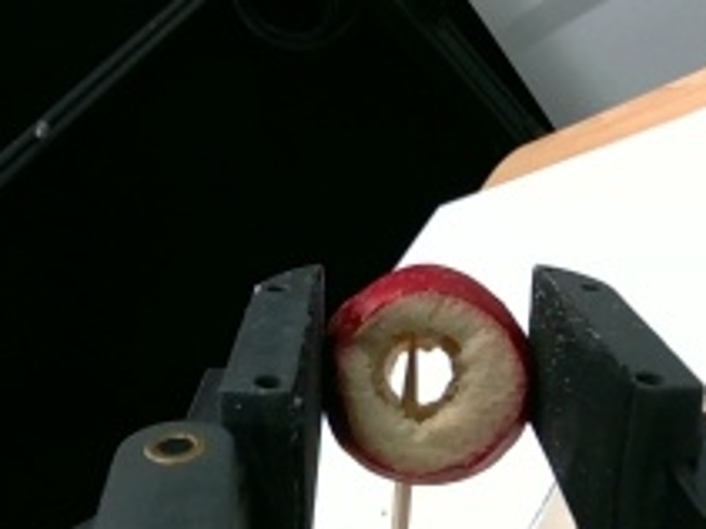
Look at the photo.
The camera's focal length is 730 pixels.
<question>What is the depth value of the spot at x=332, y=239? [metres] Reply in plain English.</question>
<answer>The range from the camera to the spot at x=332, y=239 is 1.42 meters.</answer>
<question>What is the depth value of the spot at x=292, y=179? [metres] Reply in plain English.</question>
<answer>The range from the camera to the spot at x=292, y=179 is 1.40 meters.</answer>
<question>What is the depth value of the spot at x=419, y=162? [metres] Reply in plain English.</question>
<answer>The range from the camera to the spot at x=419, y=162 is 1.52 meters.</answer>
